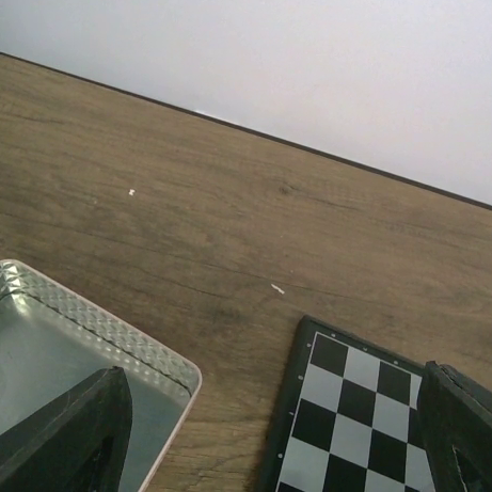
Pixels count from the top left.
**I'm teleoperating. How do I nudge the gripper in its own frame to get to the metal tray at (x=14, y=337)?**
left: 7.7 in, down: 4.9 in and forward: 7.0 in

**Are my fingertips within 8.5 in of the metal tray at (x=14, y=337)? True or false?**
false

